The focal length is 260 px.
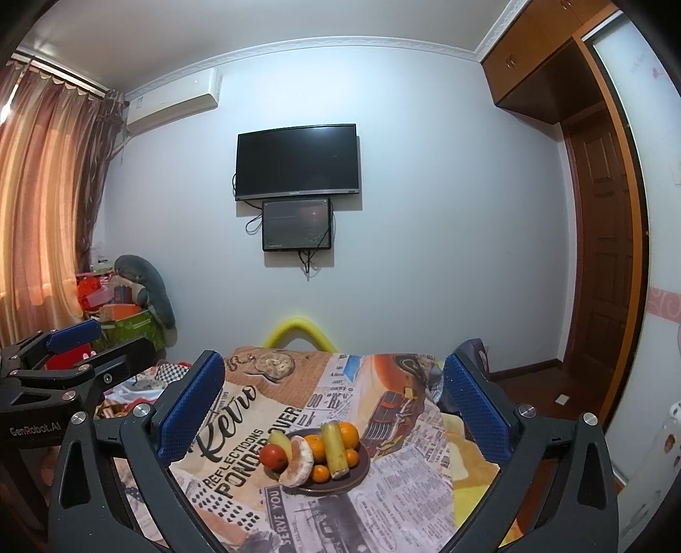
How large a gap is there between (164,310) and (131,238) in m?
0.67

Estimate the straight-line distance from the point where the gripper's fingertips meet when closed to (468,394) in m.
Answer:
0.07

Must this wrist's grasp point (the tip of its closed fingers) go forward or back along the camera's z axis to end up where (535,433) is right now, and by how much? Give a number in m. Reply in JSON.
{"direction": "back", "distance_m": 0.080}

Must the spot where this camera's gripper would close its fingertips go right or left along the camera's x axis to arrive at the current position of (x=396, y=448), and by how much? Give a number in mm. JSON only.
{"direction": "right", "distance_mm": 130}

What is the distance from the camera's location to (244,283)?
5.166ft

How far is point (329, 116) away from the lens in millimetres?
1423

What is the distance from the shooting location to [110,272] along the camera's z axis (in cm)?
152.1

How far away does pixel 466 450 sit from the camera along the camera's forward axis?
1.383 ft

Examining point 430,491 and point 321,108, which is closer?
point 430,491

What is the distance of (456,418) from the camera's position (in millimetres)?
586

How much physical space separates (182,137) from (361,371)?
1.90m

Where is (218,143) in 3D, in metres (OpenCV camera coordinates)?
(-0.759, -0.922, 1.469)

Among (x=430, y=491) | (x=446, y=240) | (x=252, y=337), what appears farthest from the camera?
(x=252, y=337)

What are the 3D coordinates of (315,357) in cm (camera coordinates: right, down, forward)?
(-5.9, 25.6, 86.6)

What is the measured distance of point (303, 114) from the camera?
1426mm

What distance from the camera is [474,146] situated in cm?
140.2

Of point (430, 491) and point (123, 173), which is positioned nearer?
point (430, 491)

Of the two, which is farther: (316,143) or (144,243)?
(144,243)

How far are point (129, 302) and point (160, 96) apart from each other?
1.52 meters

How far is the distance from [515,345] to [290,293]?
5.399 ft

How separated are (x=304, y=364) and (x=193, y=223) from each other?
1277mm

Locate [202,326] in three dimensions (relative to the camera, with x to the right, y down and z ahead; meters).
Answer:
(-0.885, 0.306, 1.620)

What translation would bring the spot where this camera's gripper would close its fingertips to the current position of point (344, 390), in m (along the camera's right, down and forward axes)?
(0.033, 0.264, 0.557)

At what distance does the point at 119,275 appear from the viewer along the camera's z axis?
1445mm

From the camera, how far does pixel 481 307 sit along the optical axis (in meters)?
1.53

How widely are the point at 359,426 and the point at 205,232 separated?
1486 millimetres

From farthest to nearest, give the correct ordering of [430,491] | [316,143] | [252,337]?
[252,337]
[316,143]
[430,491]
